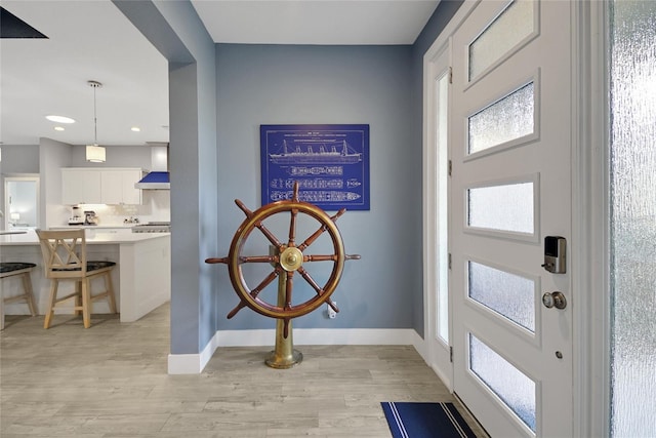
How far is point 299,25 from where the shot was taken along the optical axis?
210 cm

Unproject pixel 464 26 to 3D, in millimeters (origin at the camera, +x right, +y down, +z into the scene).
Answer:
(677, -953, 1574)

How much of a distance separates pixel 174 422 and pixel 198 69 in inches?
77.8

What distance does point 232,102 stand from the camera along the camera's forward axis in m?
2.33

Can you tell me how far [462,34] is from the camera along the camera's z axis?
1.60 meters

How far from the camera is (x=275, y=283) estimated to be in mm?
2354

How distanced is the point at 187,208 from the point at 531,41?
190cm

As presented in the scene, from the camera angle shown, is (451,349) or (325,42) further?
(325,42)

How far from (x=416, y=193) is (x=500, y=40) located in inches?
44.3

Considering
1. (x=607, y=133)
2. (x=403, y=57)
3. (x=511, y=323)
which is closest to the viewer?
(x=607, y=133)

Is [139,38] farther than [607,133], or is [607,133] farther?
[139,38]

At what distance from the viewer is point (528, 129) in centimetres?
114

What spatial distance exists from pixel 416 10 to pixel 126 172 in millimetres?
5571

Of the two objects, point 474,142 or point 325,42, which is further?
point 325,42

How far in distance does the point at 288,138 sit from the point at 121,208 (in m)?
5.13

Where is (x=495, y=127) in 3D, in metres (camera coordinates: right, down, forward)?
(0.71, -0.39, 1.35)

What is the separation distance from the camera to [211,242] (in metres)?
2.23

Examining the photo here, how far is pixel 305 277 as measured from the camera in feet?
6.28

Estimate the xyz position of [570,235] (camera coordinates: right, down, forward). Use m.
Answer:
(0.72, 0.05, 0.95)

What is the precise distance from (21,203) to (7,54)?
16.1 ft

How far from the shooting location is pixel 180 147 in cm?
198

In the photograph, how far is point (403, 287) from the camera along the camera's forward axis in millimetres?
2408

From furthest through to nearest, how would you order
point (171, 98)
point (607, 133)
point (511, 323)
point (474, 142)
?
point (171, 98) > point (474, 142) > point (511, 323) > point (607, 133)
